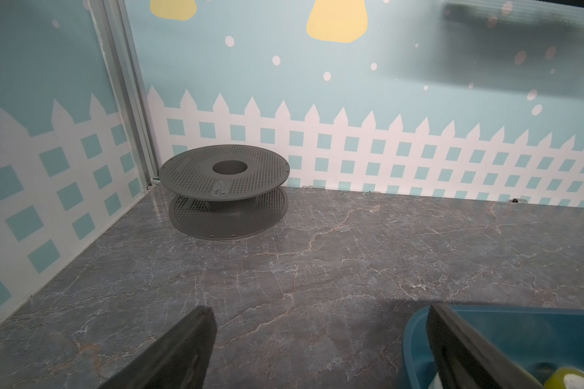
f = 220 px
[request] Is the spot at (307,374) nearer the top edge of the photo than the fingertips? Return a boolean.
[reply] False.
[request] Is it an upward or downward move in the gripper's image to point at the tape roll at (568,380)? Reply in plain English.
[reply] To face the tape roll at (568,380) head-on, the arm should shift in its camera frame down.
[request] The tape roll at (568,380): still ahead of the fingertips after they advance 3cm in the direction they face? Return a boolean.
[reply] true
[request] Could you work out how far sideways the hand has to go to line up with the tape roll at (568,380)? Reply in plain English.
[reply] Taken left-right from the claw, the tape roll at (568,380) is located 23.4cm to the right.
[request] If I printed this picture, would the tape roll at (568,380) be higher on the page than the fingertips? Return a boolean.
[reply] False.
